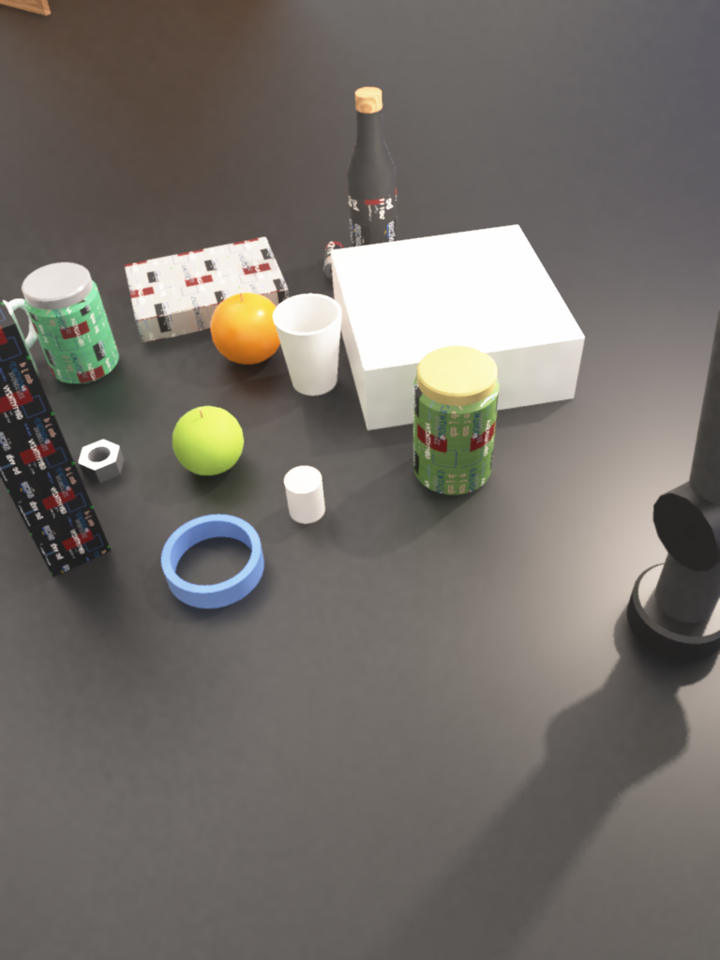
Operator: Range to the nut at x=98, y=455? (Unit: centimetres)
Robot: 89.2 cm
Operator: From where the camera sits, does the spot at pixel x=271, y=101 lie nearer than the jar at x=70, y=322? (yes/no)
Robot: no
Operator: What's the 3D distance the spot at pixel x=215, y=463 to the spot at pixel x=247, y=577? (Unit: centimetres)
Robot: 14.0 cm
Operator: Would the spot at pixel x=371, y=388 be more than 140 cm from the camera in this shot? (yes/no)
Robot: no
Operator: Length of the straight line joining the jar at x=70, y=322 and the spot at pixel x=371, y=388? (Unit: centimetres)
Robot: 34.2 cm
